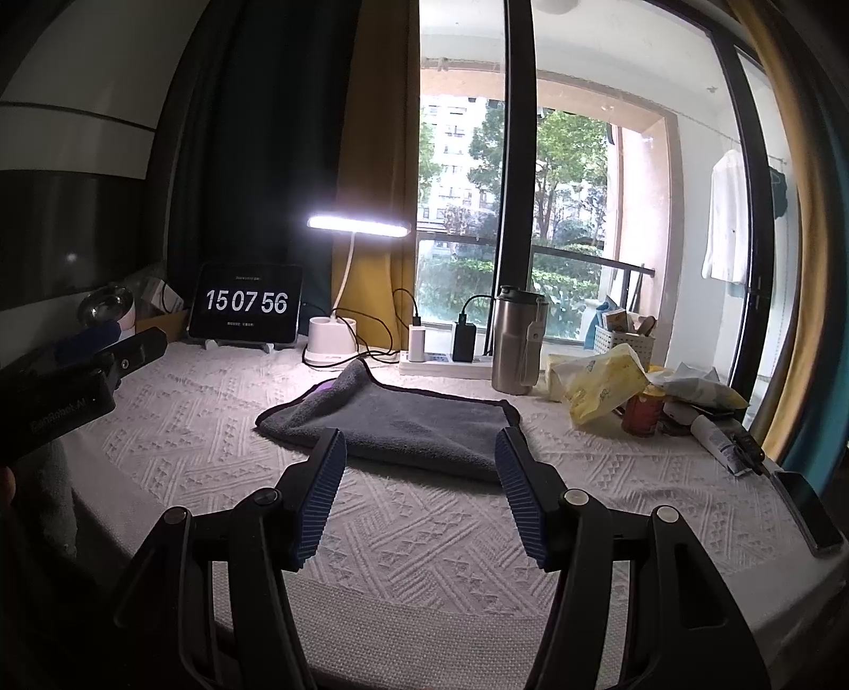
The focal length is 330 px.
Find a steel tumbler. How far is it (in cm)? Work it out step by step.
Position in the image: (518, 343)
Opposite edges: (493, 338), (542, 344)
Span in the image = √((542 - 493)² + (344 - 338)²) = 49 px
Actual span ≈ 8.0 cm
Depth = focal length × actual span / span in the image = 330 × 8.0 / 49 = 53.9 cm
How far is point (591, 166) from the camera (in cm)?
214.9
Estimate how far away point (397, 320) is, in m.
0.645
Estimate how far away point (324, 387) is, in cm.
46.9
